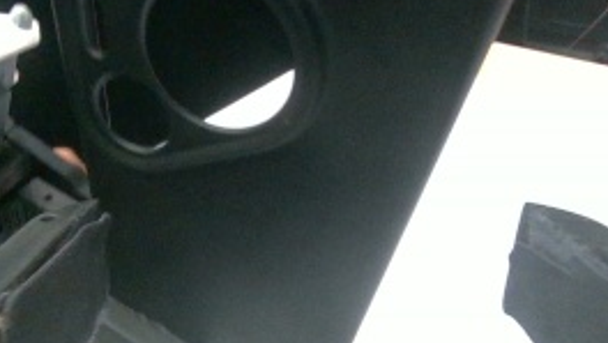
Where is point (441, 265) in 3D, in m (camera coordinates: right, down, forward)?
(0.085, 0.059, 0.320)

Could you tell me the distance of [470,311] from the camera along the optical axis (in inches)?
11.43

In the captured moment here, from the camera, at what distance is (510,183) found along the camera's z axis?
1.206ft

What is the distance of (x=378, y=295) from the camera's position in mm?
311

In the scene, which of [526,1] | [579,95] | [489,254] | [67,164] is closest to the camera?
[67,164]

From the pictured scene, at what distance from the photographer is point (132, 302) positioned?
15.5cm

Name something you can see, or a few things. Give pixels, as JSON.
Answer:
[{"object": "case", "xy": [286, 157]}]

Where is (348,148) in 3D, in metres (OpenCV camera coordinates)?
(0.010, -0.005, 0.112)

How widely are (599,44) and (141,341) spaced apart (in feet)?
5.478

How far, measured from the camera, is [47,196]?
0.180 meters

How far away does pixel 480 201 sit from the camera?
0.358 metres

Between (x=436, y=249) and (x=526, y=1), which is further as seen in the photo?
(x=526, y=1)

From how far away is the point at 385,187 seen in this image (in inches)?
4.45

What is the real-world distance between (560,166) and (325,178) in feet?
1.017

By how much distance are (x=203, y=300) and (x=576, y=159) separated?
1.059 feet

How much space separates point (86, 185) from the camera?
188 mm

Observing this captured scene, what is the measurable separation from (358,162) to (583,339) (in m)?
0.055

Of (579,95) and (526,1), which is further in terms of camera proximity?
(526,1)
